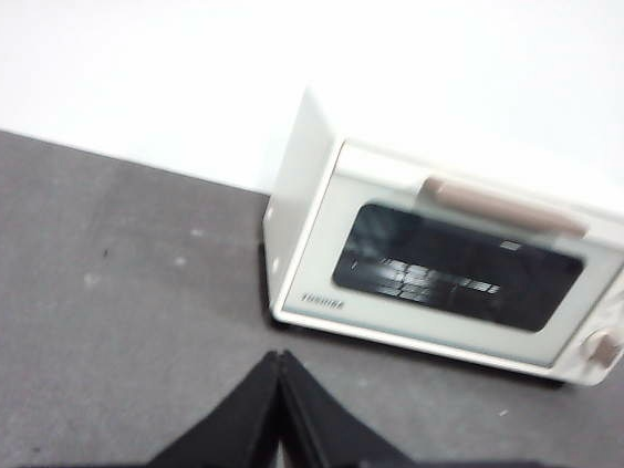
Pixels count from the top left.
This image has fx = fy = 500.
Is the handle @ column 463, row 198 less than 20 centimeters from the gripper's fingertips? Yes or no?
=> No.
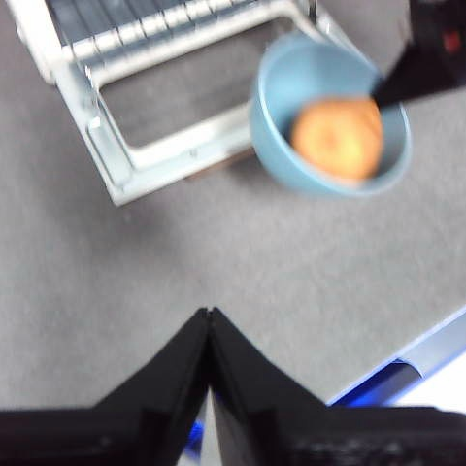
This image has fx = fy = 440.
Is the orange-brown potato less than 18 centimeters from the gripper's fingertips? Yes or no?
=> No.
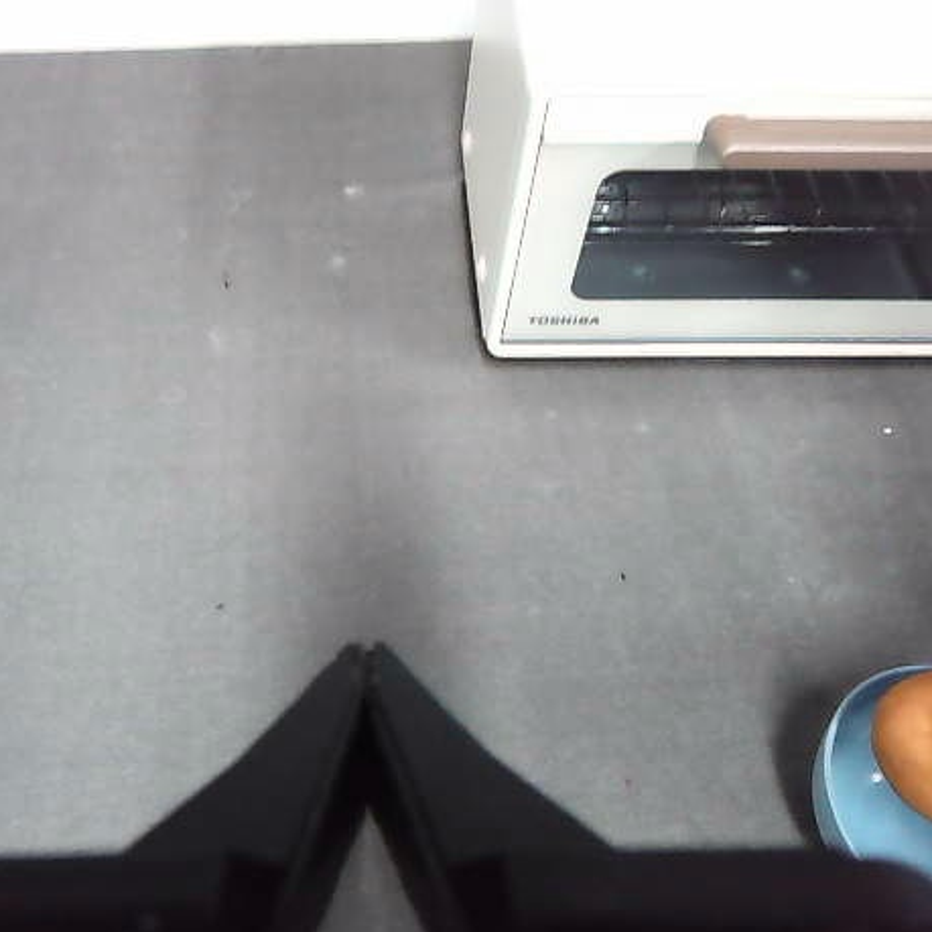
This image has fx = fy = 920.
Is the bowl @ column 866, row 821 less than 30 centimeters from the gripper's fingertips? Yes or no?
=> No.
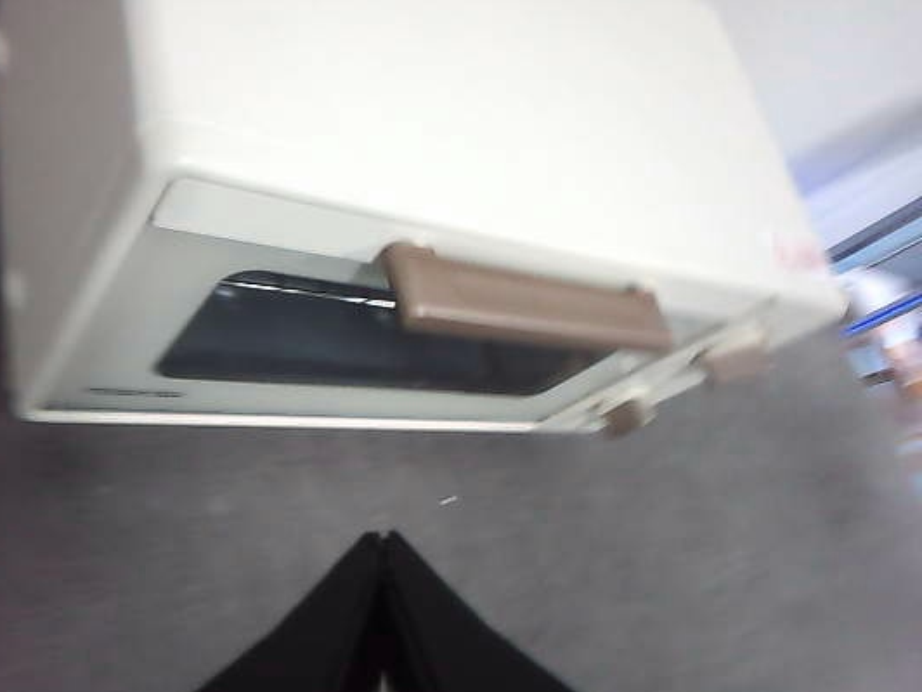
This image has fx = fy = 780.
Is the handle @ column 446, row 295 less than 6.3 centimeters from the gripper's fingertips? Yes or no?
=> No.
